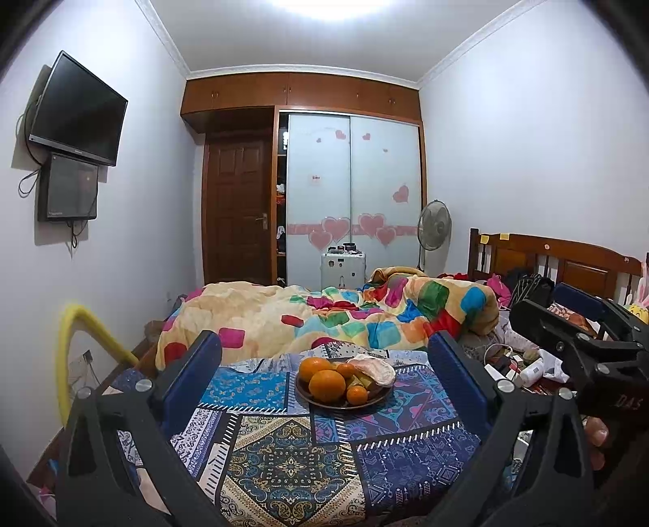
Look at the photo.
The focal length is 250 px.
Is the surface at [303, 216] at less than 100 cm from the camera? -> nope
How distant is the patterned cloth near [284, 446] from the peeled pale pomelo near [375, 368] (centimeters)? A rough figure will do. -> I'd say 22 cm.
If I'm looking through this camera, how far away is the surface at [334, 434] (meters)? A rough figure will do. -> Roughly 0.32 m from the viewpoint.
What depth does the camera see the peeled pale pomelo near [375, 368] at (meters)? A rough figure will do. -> Somewhere near 0.44 m.
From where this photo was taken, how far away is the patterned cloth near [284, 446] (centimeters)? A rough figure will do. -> About 30 cm.
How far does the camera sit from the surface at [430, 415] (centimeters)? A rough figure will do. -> Roughly 35 cm.
